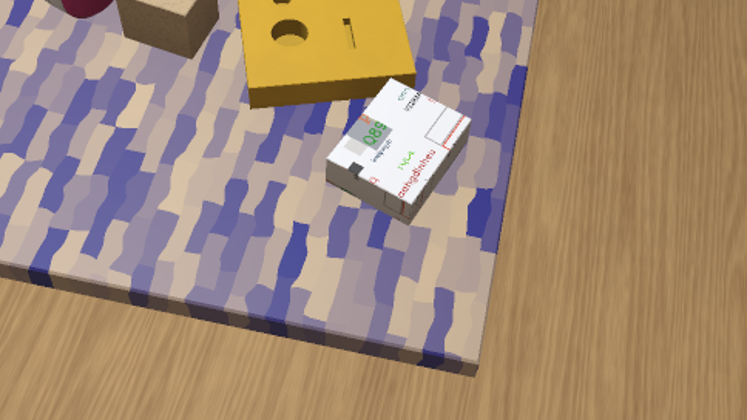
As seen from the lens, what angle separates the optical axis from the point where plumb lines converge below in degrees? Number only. 32
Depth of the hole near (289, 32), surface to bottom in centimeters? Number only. 2.1
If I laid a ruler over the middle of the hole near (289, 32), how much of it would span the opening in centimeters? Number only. 3.3
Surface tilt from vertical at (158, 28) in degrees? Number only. 0
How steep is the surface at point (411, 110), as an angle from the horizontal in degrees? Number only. 0
